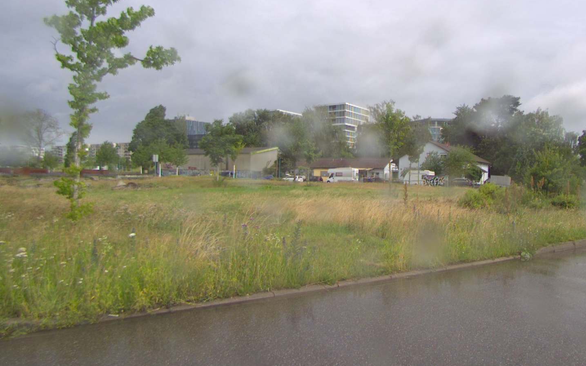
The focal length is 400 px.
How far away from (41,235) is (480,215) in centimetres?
962

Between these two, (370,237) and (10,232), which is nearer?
(10,232)

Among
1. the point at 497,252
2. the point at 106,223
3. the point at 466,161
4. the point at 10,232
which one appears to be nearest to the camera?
the point at 10,232

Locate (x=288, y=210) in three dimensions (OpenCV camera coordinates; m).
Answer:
(-0.13, 0.79, 12.25)

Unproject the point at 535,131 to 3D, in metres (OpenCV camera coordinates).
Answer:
(16.96, -3.48, 26.67)

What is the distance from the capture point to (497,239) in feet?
26.9

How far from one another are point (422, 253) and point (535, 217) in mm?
6500

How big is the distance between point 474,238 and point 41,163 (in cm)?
8439

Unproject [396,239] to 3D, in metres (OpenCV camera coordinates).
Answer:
(2.25, 1.17, 8.52)

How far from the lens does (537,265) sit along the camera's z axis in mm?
8854

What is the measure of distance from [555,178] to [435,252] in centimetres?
1624

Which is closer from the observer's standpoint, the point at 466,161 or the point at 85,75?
the point at 85,75

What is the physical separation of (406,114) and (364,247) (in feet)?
57.7

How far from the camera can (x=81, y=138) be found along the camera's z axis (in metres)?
7.91

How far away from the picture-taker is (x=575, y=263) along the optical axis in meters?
9.37

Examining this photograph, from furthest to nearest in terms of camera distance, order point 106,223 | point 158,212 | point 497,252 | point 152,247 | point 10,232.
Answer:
point 158,212 > point 106,223 > point 497,252 > point 10,232 > point 152,247

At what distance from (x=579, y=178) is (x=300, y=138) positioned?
30.7 m

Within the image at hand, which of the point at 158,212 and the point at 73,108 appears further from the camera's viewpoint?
the point at 158,212

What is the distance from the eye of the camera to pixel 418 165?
6685cm

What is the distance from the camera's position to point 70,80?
25.2 ft

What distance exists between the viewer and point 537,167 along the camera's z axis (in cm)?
1999

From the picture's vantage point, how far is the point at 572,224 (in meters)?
9.84

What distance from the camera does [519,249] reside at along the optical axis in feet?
26.2
